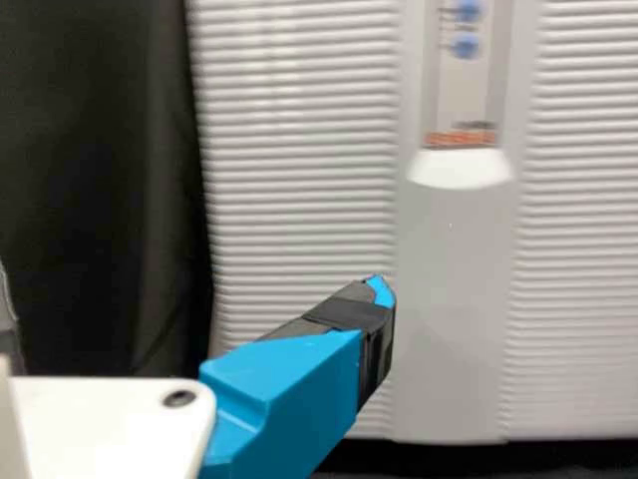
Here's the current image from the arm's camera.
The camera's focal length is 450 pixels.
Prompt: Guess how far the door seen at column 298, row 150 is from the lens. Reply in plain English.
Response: 296 millimetres.

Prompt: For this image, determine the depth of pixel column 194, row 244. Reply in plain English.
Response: Its depth is about 329 millimetres.

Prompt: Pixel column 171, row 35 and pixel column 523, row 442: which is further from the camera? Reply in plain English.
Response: It would be pixel column 523, row 442.

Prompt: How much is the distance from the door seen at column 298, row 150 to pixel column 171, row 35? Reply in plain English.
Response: Around 107 millimetres, point to point.

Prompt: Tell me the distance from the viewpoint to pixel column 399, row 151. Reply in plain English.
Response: The camera is 290 millimetres from pixel column 399, row 151.

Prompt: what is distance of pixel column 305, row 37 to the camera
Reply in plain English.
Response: It's 277 millimetres away.

